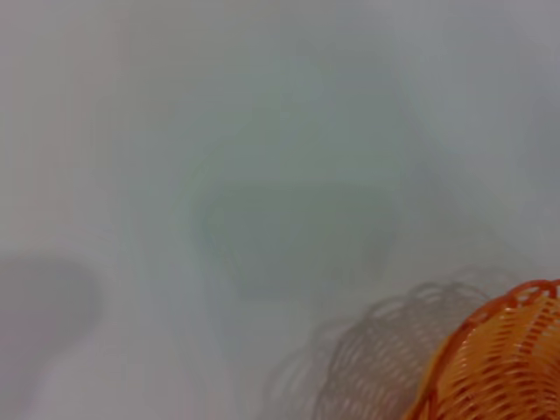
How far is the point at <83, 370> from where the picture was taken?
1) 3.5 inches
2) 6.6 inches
2
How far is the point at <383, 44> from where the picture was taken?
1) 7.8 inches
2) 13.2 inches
2
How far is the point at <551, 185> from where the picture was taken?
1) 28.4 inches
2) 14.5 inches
2
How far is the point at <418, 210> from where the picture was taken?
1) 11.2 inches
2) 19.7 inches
1
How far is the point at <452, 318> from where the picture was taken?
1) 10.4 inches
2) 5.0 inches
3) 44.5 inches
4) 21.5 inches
1
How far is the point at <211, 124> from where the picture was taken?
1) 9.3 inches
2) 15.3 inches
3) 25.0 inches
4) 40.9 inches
1
